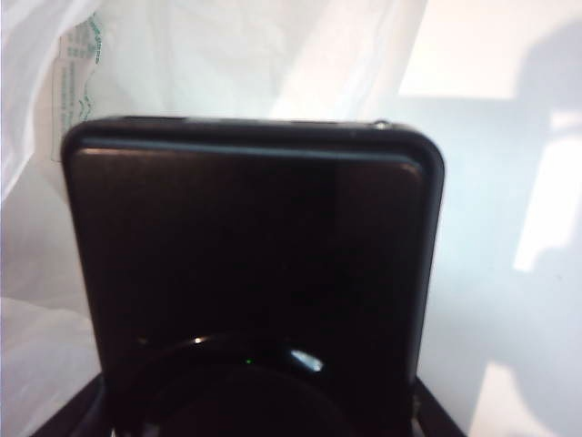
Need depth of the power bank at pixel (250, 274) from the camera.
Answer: 7.8 cm.
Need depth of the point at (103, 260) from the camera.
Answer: 8.1 cm.
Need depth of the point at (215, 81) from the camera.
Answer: 22.4 cm.
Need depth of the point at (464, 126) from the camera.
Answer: 16.2 cm.
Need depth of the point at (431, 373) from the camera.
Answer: 17.8 cm.
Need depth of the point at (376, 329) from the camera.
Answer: 7.9 cm.
